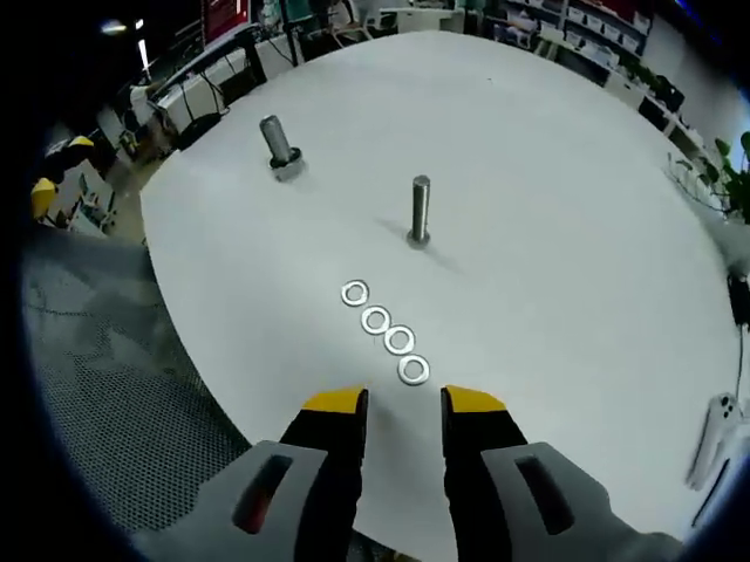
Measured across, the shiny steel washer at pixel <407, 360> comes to 0.7 inches.
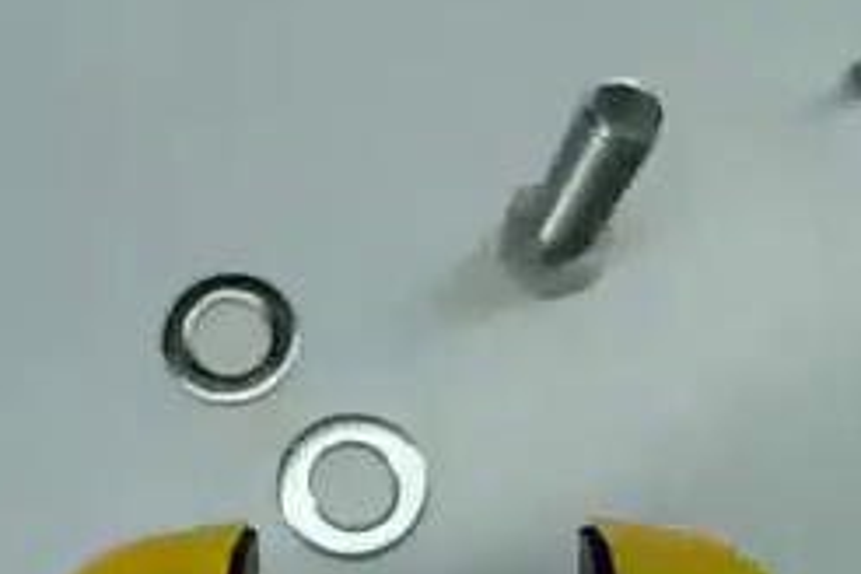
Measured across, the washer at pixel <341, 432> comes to 1.4 inches.
